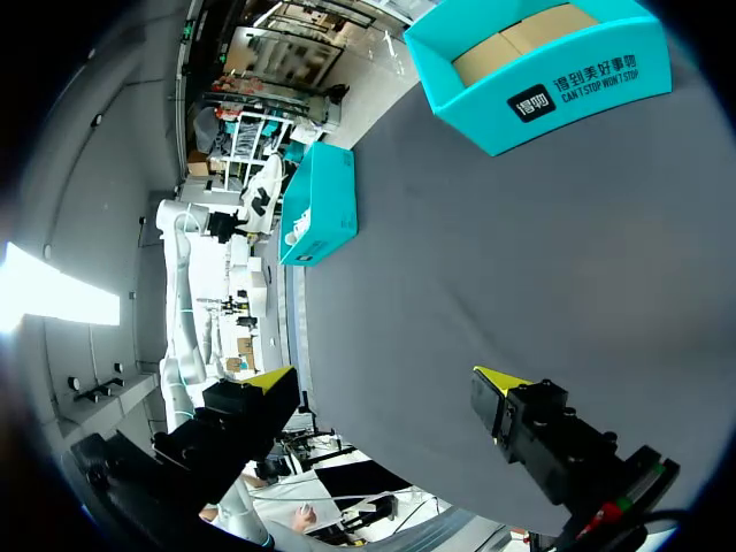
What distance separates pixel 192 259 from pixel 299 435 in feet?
12.28

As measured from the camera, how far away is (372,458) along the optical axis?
58.3 cm

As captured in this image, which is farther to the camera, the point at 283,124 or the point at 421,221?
the point at 283,124

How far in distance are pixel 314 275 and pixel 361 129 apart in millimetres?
2167

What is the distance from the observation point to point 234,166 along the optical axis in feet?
12.01

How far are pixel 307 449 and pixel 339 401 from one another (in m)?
3.74

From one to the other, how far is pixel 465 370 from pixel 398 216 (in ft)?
1.11

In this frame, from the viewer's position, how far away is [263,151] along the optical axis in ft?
10.62

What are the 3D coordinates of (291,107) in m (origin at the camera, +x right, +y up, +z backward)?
(-1.272, 2.357, -2.429)

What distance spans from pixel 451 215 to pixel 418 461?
52.0 cm

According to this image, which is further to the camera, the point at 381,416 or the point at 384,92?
the point at 384,92

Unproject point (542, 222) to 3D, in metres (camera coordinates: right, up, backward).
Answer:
(0.207, 0.080, -0.266)

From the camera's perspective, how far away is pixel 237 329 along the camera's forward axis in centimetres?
388.5

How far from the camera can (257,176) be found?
648 millimetres

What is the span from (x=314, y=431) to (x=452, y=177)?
2.36 m

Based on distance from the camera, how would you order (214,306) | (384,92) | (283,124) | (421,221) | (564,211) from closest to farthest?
(564,211)
(421,221)
(214,306)
(384,92)
(283,124)

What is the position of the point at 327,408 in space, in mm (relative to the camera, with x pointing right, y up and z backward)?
(-234, -498, -843)

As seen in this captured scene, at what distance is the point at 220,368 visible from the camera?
127.8 centimetres

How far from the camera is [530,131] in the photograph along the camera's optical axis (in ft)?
0.80

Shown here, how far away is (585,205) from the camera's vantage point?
0.21 meters

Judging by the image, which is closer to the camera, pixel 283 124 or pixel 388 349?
pixel 388 349

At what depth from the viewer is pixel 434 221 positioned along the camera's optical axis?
42.7 centimetres

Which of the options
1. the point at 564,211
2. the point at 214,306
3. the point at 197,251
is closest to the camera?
the point at 564,211
